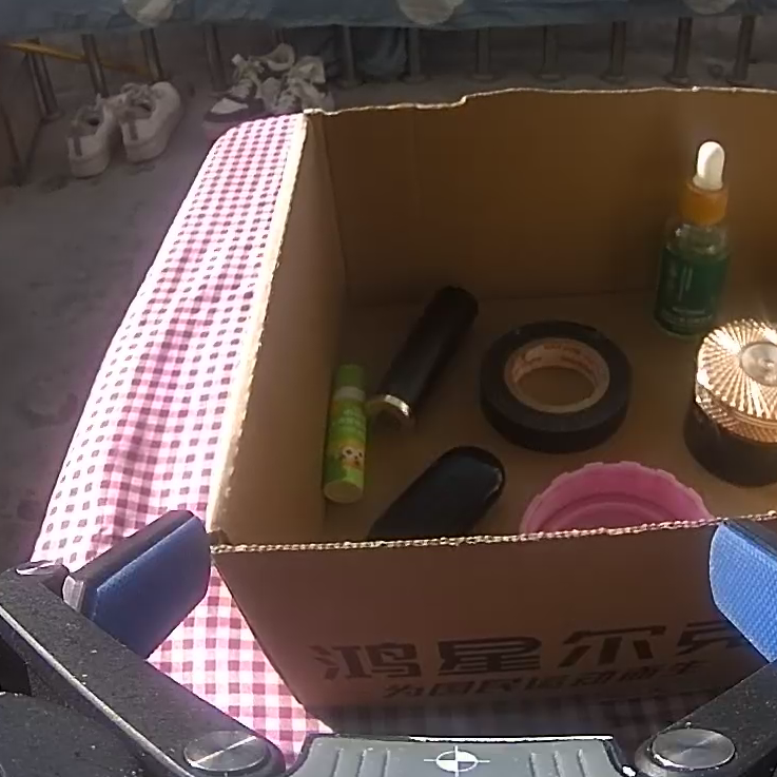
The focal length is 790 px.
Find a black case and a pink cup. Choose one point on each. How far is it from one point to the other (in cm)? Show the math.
Black case: at (442, 491), depth ≈ 27.8 cm
Pink cup: at (609, 499), depth ≈ 26.7 cm
Gap across the image ≈ 5.8 cm
Depth gap = 27.8 - 26.7 = 1.1 cm
Total distance = √(gap across the image² + depth gap²) = √(5.8² + 1.1²) = 5.9 cm
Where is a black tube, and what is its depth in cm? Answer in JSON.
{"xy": [426, 354], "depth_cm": 32.5}
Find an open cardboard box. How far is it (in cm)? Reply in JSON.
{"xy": [562, 591], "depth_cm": 18.1}
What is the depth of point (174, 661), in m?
0.253
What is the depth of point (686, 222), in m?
0.316
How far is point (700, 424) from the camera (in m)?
0.286
